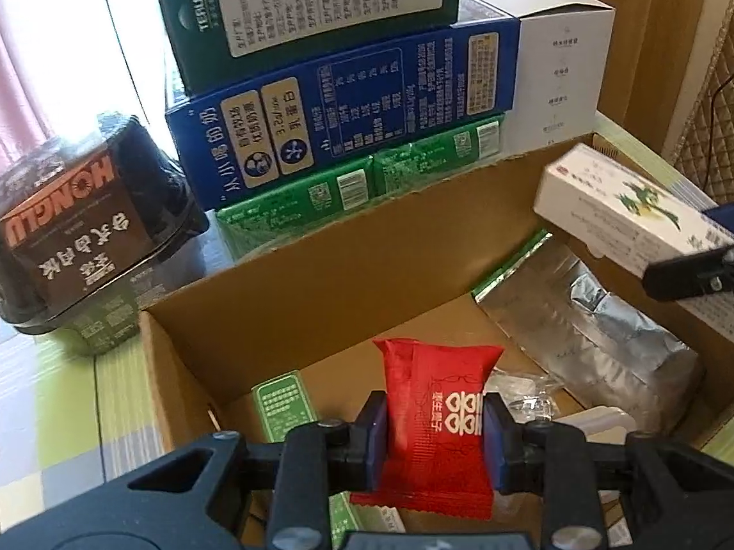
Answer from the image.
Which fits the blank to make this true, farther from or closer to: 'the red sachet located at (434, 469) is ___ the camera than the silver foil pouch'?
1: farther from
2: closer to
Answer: 2
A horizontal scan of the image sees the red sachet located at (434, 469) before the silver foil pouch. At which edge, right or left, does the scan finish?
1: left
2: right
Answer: 2
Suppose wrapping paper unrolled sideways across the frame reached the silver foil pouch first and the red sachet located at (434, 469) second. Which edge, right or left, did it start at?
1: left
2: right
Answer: 2
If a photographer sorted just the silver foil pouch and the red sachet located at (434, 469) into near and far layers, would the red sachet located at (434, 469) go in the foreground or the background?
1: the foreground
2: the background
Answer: 1
